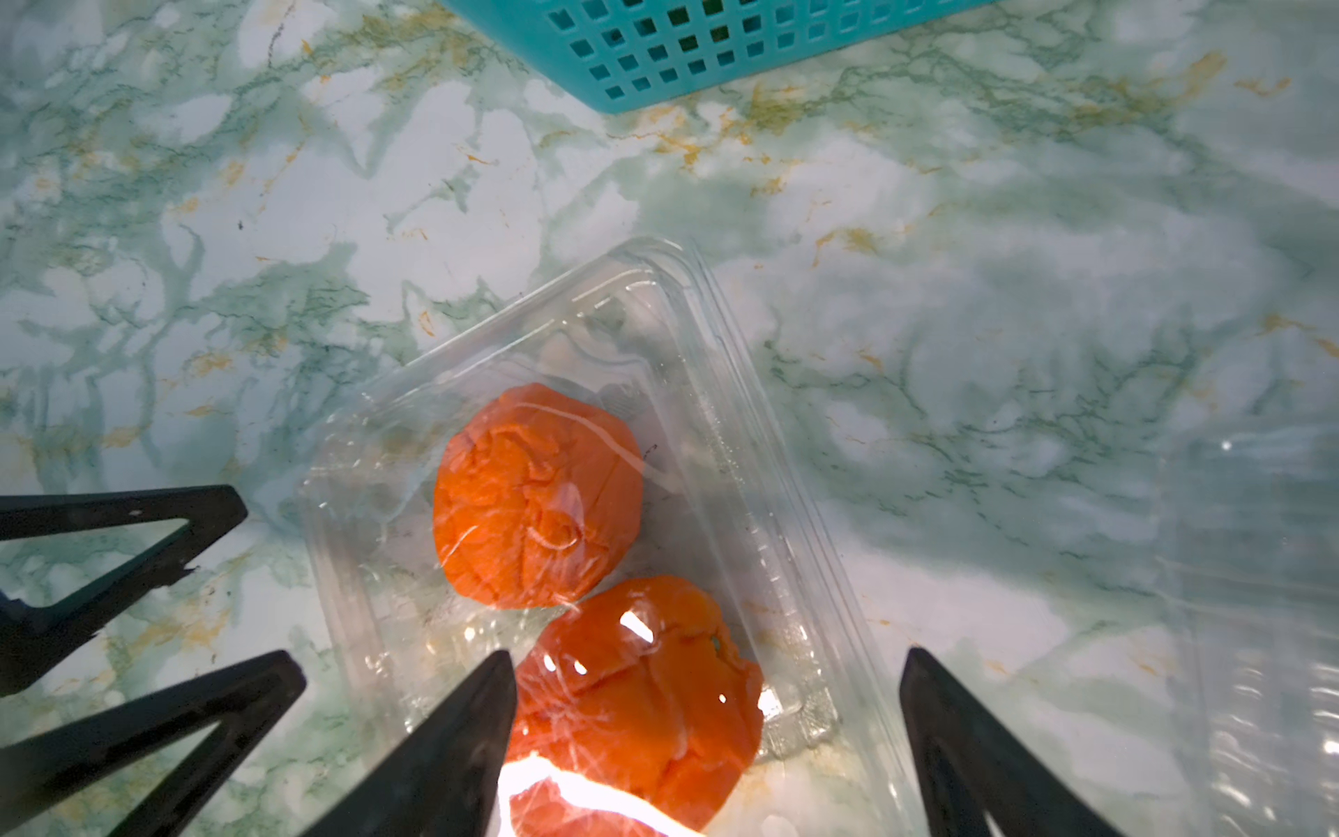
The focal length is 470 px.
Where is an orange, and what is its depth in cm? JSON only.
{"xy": [537, 501], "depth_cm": 14.3}
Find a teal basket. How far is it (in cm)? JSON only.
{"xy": [630, 54], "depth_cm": 15.7}
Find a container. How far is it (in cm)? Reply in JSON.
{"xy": [625, 335], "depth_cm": 19.2}
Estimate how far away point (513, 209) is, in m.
0.208
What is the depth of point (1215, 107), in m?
0.156
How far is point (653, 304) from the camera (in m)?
0.191
